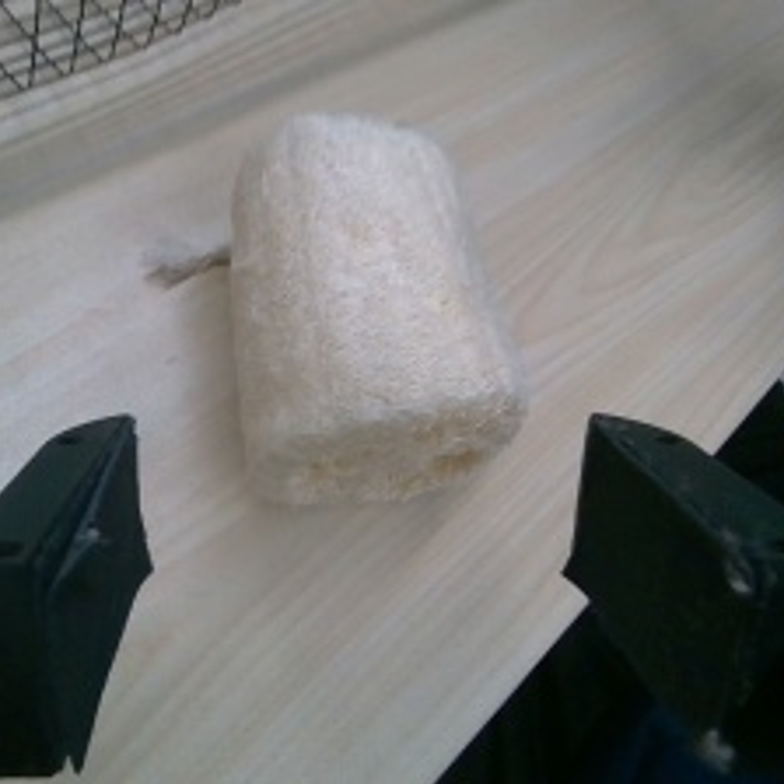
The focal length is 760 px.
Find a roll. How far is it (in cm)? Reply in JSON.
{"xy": [369, 313], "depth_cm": 15.2}
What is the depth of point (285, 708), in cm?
17.7
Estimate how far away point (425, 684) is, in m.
0.19
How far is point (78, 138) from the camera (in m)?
0.21
